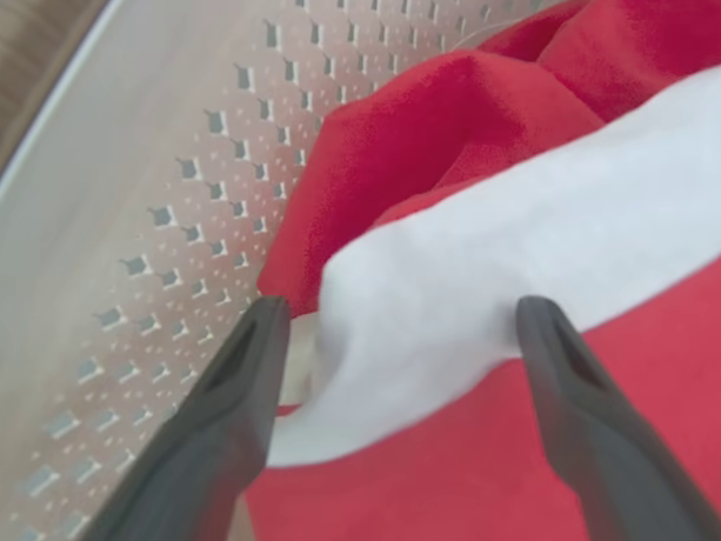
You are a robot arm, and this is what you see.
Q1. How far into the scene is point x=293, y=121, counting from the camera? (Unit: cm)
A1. 15.4 cm.

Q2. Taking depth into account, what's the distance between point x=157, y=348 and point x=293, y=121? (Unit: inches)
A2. 2.7 in.

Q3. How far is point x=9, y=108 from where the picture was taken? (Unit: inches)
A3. 3.5 in.

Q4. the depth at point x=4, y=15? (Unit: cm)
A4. 8.4 cm.

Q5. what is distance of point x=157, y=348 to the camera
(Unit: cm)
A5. 15.3 cm.

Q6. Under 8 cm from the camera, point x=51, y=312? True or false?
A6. False.

